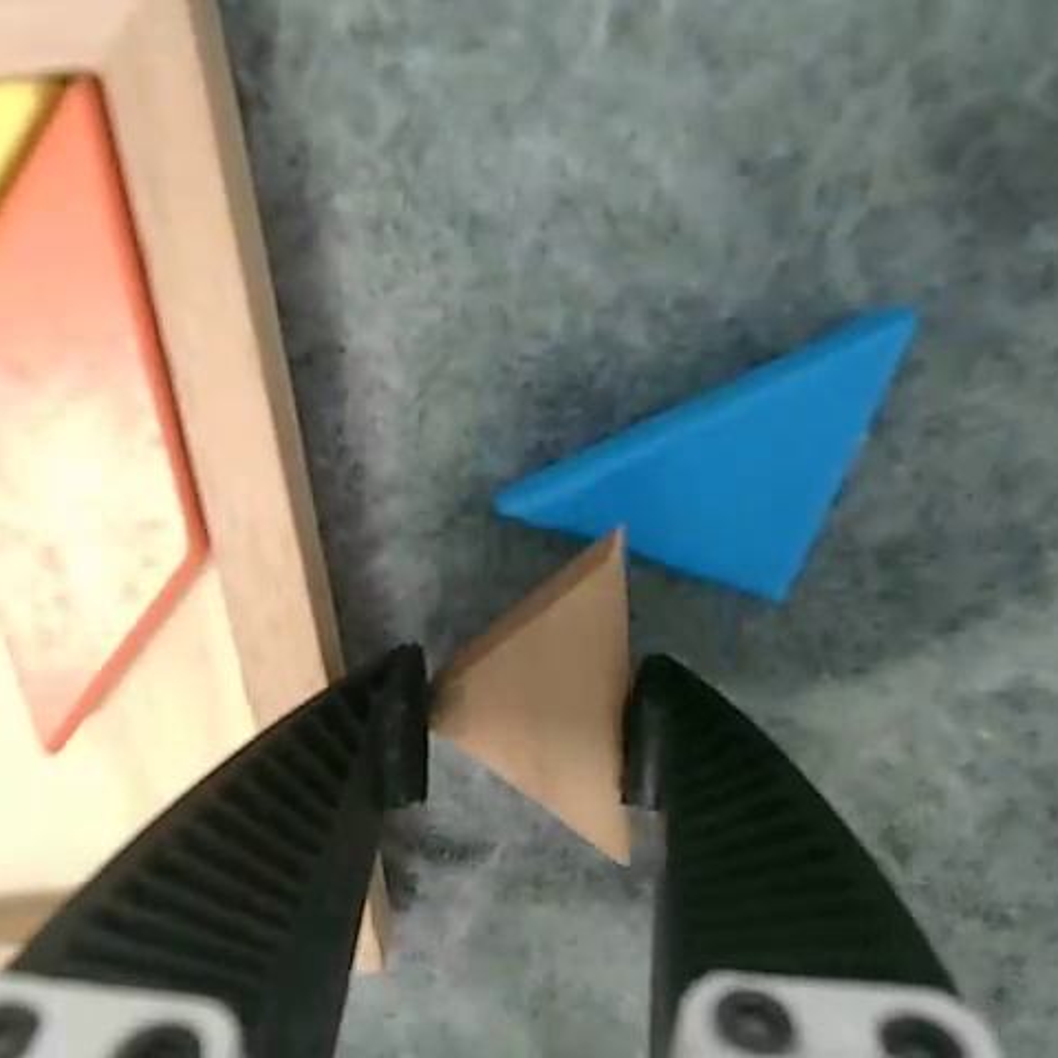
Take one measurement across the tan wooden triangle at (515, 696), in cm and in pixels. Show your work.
Real size ≈ 2.2 cm
Edges: (437, 696), (624, 696)
Apparent size = 624 - 437 = 187 px
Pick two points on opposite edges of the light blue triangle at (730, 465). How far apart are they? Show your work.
Real size ≈ 2.4 cm
Edges: (698, 397), (788, 586)
Apparent size = sqrt((788 - 698)^2 + (586 - 397)^2) = 209 px
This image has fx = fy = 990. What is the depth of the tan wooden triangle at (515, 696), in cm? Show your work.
Depth = focal length * real size / apparent size = 990 * 2.2 / 187 = 11.6 cm
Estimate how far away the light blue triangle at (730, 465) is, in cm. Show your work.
Depth = focal length * real size / apparent size = 990 * 2.4 / 209 = 11.4 cm
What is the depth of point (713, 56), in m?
0.10
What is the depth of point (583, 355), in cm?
11.1
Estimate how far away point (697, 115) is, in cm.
10.1
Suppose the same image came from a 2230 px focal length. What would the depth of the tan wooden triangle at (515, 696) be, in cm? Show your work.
Depth = focal length * real size / apparent size = 2230 * 2.2 / 187 = 26.2 cm
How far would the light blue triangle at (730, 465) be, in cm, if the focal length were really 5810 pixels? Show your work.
Depth = focal length * real size / apparent size = 5810 * 2.4 / 209 = 66.7 cm
